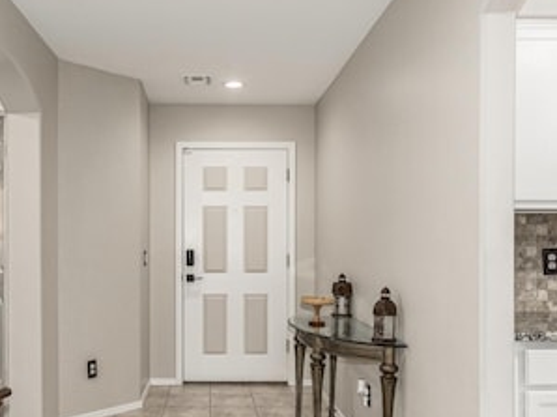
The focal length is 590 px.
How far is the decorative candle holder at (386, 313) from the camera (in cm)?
299.0
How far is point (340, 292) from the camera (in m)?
3.820
